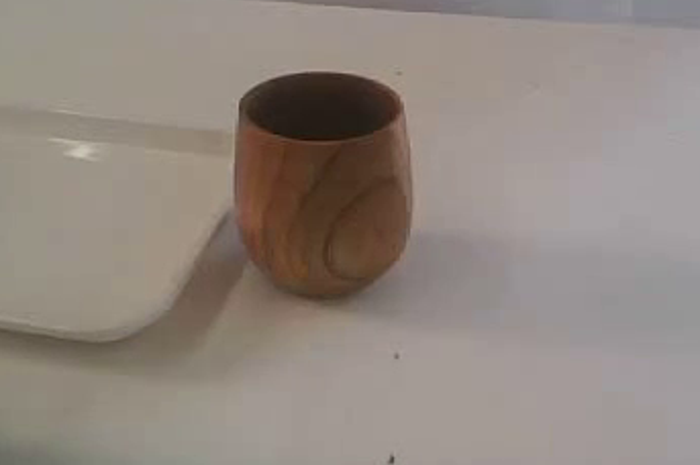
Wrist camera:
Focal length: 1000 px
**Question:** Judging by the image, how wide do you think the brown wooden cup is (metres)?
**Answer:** Roughly 0.073 m

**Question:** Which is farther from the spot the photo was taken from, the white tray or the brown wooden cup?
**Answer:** The white tray

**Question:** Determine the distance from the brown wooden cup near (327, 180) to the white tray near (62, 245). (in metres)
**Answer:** Roughly 0.144 m

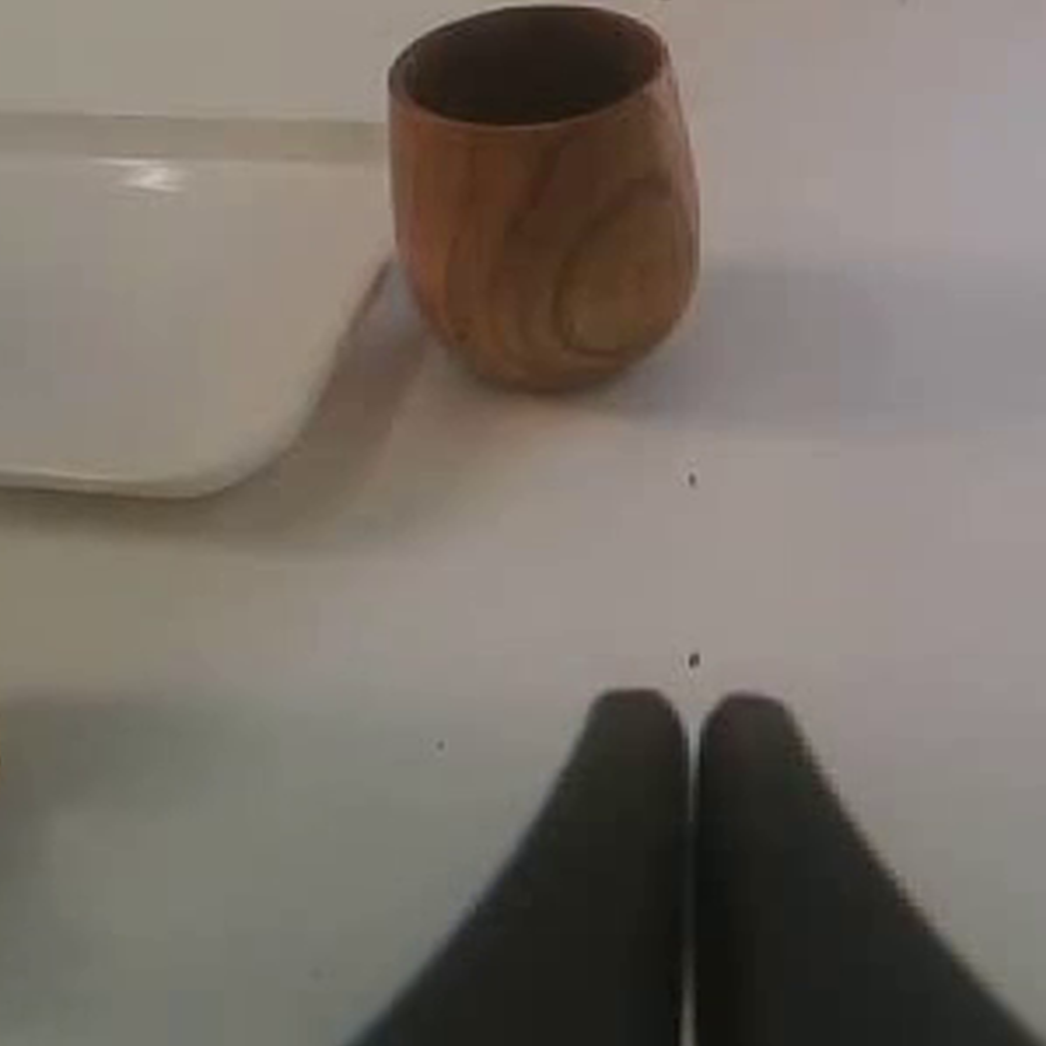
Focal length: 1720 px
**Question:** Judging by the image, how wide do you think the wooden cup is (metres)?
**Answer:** Roughly 0.073 m

